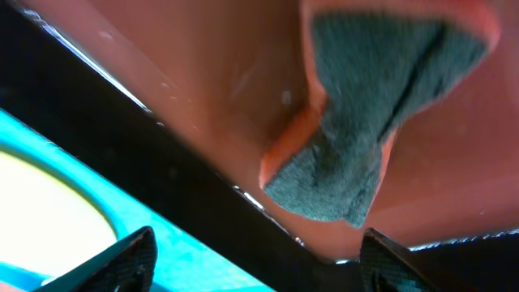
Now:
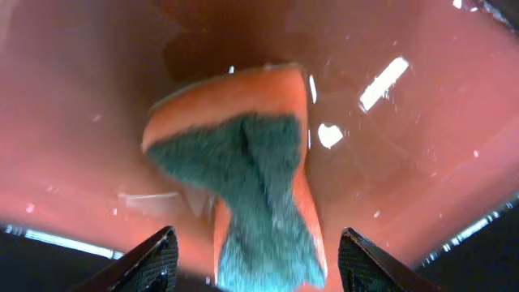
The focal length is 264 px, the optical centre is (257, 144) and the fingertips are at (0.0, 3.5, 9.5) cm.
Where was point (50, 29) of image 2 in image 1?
out of view
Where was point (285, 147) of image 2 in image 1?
[455, 71]
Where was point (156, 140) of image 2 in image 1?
[334, 7]
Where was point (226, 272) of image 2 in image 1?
[284, 180]
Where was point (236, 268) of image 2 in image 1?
[295, 181]
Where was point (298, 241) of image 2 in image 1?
[367, 178]
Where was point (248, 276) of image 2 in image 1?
[305, 191]
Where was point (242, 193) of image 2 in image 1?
[382, 100]
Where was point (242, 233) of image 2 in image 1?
[326, 148]
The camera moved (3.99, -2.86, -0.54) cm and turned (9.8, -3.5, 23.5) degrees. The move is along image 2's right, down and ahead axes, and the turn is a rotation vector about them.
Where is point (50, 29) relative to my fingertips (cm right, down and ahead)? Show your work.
Same point in image 1: out of view, so can't triangulate
Estimated depth: about 8.1 cm
Right of the camera = (x - centre x) * depth / focal length = (50 - 257) * 8.1 / 264 = -6.4 cm
Down from the camera = (y - centre y) * depth / focal length = (29 - 144) * 8.1 / 264 = -3.5 cm
Offset = (right, down, depth) - fingertips = (-6.4, -3.5, 8.1) - (0.0, 3.5, 9.5) = (-6.4, -7.0, -1.4) cm
Between the fingers? no
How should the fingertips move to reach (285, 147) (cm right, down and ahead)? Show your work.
Same point in image 1: (455, 71)
Lens distortion: small
Without the rotation = (455, 71) rotated by (-9.8, 3.5, -23.5) degrees = (432, 40)
Disparity in x = 432 - 285 = 147 px
Pixels from centre = 432 - 257 = 175 px
Depth = (focal length * move right - pixels from centre * move ahead) / disparity = (264 * 3.99 - 175 * (-0.54)) / 147 = (1053.36 - (-94.5)) / 147 = 1147.86 / 147 = 7.8 cm
Right of the camera = (x - centre x) * depth / focal length = (285 - 257) * 7.8 / 264 = 0.8 cm
Down from the camera = (y - centre y) * depth / focal length = (147 - 144) * 7.8 / 264 = 0.1 cm
Offset = (right, down, depth) - fingertips = (0.8, 0.1, 7.8) - (0.0, 3.5, 9.5) = (0.8, -3.4, -1.7) cm
Between the fingers? no
